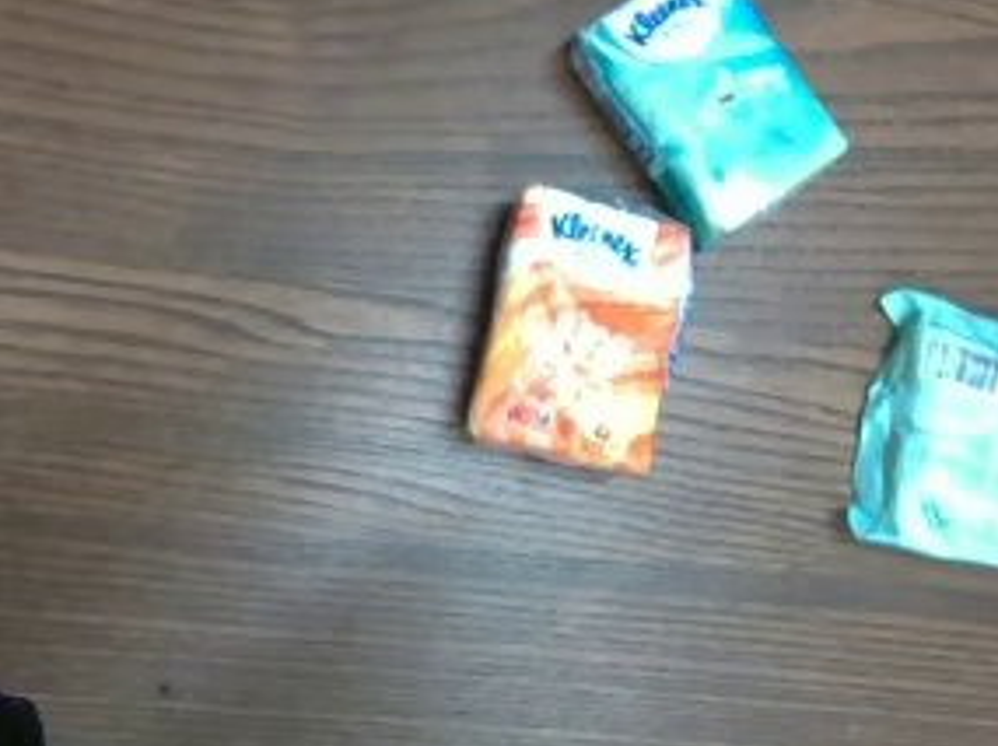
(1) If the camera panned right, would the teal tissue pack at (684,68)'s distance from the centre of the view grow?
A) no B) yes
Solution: A) no
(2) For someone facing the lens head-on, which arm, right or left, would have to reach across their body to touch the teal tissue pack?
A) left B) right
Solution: B) right
